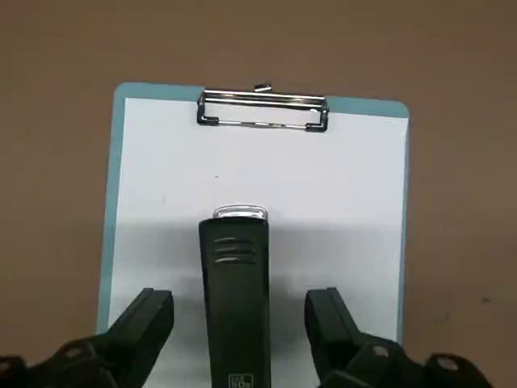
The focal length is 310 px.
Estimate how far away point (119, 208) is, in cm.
22.6
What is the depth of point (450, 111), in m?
0.240
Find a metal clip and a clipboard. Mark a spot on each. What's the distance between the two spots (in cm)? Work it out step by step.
Metal clip: at (262, 97), depth: about 22.9 cm
Clipboard: at (321, 161), depth: about 23.2 cm
Difference across the image: about 6.4 cm
Depth difference = 23.2 - 22.9 = 0.3 cm
Total distance = sqrt(difference across the image^2 + depth difference^2) = sqrt(6.4^2 + 0.3^2) = 6.4 cm
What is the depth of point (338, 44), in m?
0.239
